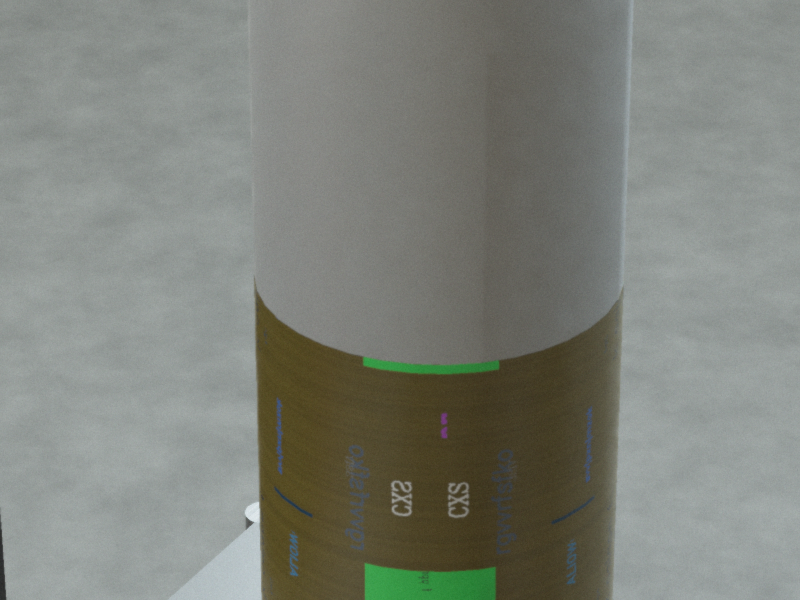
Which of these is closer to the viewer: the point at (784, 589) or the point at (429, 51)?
point at (429, 51)

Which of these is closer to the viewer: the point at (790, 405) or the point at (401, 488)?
point at (401, 488)

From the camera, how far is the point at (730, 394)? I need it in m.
3.08

